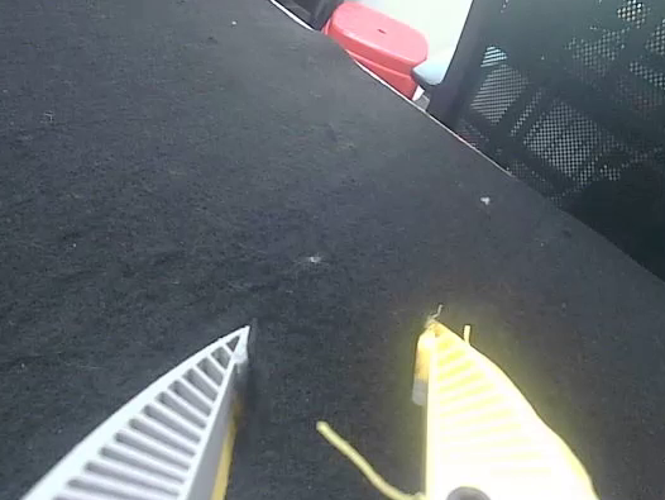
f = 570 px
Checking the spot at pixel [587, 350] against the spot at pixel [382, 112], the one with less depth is the spot at pixel [587, 350].
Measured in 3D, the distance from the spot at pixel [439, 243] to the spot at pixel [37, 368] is 221 mm.
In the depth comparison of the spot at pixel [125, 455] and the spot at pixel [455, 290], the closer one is the spot at pixel [125, 455].
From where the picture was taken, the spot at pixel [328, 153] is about 358 mm away.
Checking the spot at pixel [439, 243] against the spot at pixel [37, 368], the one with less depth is the spot at pixel [37, 368].
